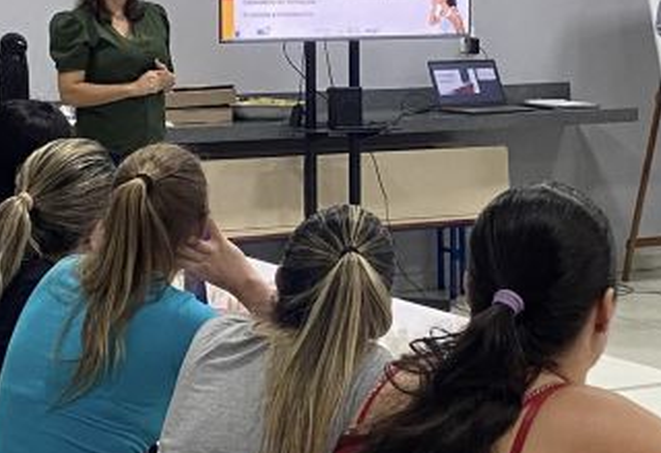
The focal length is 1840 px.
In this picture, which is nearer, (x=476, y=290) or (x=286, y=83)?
(x=476, y=290)

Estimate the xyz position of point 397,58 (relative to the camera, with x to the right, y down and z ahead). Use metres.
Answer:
(0.30, -0.75, 8.22)

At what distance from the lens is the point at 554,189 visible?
221 centimetres

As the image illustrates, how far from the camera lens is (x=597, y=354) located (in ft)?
7.26

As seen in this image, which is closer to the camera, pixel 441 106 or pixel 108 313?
pixel 108 313

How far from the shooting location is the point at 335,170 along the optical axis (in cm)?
773

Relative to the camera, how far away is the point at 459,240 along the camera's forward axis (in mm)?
8214

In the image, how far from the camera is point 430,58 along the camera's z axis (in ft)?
27.1

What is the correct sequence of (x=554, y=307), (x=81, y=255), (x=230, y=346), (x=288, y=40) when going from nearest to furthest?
1. (x=554, y=307)
2. (x=230, y=346)
3. (x=81, y=255)
4. (x=288, y=40)

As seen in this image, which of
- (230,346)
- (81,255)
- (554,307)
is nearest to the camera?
(554,307)

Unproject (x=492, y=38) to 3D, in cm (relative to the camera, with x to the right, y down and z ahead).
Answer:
(74, -86, 839)

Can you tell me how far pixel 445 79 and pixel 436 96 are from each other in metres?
0.08

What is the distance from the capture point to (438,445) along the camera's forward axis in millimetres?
2056

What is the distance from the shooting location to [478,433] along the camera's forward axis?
6.77 feet

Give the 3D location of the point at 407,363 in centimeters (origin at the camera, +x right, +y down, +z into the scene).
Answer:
(10, 17, 226)

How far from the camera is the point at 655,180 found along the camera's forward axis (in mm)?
8821

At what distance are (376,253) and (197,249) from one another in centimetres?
60

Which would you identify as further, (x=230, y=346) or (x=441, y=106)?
(x=441, y=106)

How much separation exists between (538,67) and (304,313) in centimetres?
618

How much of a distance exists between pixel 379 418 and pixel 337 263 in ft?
0.89

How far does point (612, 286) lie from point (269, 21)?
524 cm

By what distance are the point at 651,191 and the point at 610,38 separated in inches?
30.4

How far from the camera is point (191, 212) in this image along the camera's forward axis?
9.57ft
